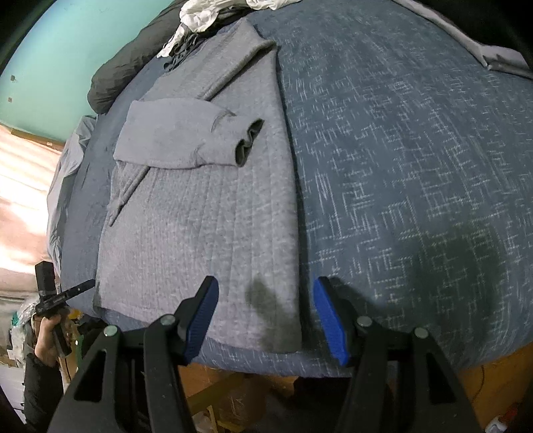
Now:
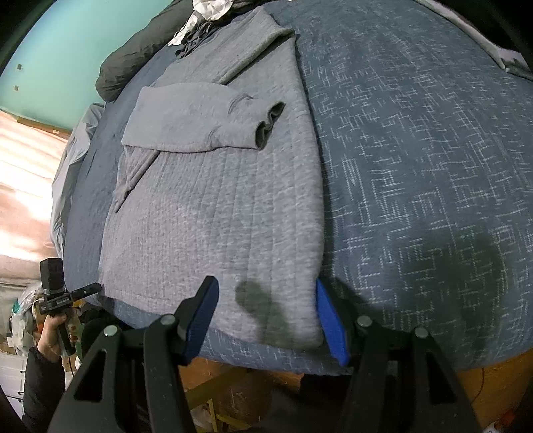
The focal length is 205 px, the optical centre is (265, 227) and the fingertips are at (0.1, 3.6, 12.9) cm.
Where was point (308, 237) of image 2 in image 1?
[283, 252]
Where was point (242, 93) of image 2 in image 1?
[225, 109]
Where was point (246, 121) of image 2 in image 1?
[228, 138]
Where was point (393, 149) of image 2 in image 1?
[365, 161]
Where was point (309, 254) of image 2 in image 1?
[285, 266]
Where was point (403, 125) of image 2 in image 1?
[376, 136]
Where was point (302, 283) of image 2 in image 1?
[280, 293]
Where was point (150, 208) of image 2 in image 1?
[143, 222]
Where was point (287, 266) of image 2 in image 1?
[266, 278]
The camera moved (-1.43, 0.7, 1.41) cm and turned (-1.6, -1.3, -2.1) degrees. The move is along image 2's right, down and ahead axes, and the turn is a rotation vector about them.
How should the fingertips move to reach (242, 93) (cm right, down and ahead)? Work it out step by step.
Match in image 1: (225, 109)
Lens distortion: too large to triangulate
Estimated depth: about 22.9 cm
Right of the camera: about -3.1 cm
Down from the camera: about -18.0 cm
Offset = (right, down, depth) - fingertips = (-3.1, -18.0, 22.9) - (0.1, 3.6, 12.9) = (-3.2, -21.6, 10.0) cm
Would closing now pinch that exact spot? no
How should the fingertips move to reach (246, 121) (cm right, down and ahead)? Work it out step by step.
Match in image 1: (228, 138)
Lens distortion: too large to triangulate
Estimated depth: about 20.1 cm
Right of the camera: about -2.1 cm
Down from the camera: about -11.6 cm
Offset = (right, down, depth) - fingertips = (-2.1, -11.6, 20.1) - (0.1, 3.6, 12.9) = (-2.2, -15.2, 7.2) cm
Would closing now pinch that exact spot? no
